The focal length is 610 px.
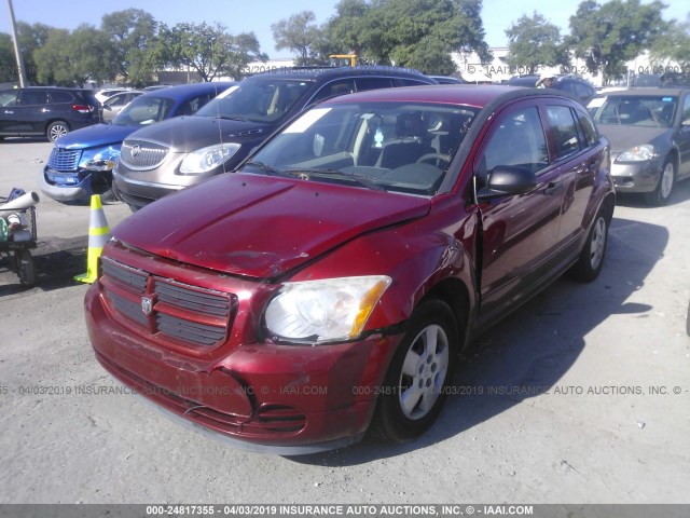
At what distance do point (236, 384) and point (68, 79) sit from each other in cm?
5531

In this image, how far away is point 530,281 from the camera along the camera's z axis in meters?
4.28

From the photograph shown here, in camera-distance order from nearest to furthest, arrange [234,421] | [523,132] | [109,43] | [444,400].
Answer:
1. [234,421]
2. [444,400]
3. [523,132]
4. [109,43]

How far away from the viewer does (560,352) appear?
4254mm

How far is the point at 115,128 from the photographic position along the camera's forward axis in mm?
8922

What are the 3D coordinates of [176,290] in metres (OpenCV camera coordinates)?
(-0.76, 0.14, 2.76)

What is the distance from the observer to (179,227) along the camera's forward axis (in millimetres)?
3037

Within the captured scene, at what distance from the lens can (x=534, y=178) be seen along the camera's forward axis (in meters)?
3.54

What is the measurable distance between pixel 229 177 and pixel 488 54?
142 feet

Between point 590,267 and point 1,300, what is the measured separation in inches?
204

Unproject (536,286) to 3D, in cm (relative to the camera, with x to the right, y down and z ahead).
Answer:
(139, 20, 441)

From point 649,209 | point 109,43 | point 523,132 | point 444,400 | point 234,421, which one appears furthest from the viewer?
point 109,43

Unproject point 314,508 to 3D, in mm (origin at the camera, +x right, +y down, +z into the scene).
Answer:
(-137, 1116, 2719)

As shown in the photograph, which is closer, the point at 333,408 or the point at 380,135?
the point at 333,408

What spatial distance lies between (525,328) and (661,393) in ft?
3.66

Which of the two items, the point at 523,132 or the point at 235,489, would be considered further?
the point at 523,132

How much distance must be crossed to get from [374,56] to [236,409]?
40.4 metres

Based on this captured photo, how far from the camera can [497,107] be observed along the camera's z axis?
3.88 m

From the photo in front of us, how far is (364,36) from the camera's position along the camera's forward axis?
3959 cm

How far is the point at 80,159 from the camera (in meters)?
8.55

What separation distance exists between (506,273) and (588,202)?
169cm

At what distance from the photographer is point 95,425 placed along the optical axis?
10.9 ft

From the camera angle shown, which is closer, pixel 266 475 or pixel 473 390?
pixel 266 475
